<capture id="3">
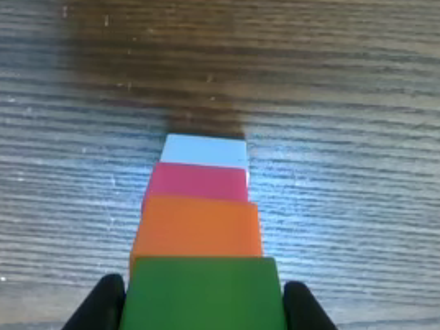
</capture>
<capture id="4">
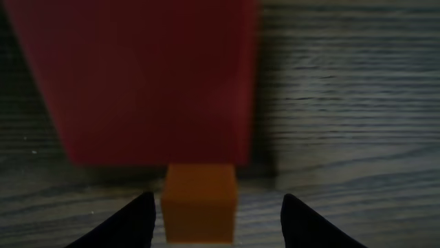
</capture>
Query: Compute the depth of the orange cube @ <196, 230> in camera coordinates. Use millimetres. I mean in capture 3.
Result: about 114 millimetres
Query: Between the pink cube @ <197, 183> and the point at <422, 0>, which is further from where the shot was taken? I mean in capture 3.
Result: the point at <422, 0>
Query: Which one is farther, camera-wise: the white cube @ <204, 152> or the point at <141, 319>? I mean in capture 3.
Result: the white cube @ <204, 152>
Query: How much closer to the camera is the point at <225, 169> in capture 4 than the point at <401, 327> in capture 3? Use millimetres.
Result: 115 millimetres
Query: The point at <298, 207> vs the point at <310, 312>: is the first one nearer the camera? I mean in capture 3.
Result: no
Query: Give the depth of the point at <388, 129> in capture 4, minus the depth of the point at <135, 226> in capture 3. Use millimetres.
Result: -96 millimetres
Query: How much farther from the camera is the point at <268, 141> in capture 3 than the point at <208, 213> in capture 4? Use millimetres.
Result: 98 millimetres
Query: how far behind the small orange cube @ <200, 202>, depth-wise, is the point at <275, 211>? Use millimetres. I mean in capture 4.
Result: about 38 millimetres
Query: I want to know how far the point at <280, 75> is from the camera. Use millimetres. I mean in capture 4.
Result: about 79 millimetres
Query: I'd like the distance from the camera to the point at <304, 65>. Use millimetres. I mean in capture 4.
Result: about 77 millimetres
